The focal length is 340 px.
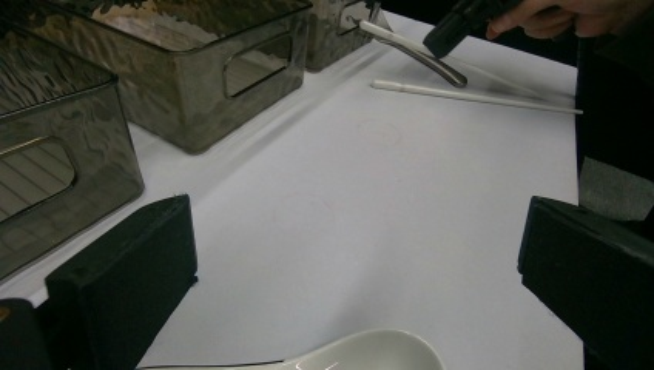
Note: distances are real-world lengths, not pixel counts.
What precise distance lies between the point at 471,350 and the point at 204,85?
221 mm

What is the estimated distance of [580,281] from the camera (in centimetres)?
6.6

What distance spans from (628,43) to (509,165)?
0.564ft

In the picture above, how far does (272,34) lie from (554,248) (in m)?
0.243

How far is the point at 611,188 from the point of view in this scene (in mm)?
1320

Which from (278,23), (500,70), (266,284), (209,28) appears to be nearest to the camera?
(266,284)

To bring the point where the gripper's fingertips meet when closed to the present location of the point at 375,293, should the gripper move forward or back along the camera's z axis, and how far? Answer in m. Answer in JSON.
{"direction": "forward", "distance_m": 0.073}

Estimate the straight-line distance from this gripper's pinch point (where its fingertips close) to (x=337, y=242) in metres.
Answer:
0.099

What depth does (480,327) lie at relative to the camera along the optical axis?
0.585 feet

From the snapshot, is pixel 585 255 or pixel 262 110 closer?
pixel 585 255

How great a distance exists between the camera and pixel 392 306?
18.1 cm

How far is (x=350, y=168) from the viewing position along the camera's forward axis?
25.9 cm

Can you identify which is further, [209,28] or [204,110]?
[209,28]

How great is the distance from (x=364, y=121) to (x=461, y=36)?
13.4 cm

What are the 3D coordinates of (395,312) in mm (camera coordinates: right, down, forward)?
(38, 69, 179)

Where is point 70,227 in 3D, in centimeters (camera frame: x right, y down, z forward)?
(-13.7, 2.3, 17.8)

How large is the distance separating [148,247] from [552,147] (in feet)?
1.191

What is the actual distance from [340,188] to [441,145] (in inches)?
4.52

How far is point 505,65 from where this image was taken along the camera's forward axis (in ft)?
1.498

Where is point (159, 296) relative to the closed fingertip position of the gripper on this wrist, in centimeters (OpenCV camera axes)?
(-4.8, 1.9, -3.8)

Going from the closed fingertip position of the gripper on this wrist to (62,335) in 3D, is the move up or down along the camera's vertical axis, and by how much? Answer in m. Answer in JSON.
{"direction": "down", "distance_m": 0.018}

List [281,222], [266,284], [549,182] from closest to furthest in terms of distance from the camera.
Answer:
[266,284], [281,222], [549,182]

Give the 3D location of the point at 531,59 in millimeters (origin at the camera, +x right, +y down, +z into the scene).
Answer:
(306, -186, 492)

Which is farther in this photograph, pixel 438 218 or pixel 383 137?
pixel 383 137

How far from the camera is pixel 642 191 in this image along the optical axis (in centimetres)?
132.5

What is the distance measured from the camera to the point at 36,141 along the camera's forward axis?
146 mm

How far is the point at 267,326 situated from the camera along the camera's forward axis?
0.165 m
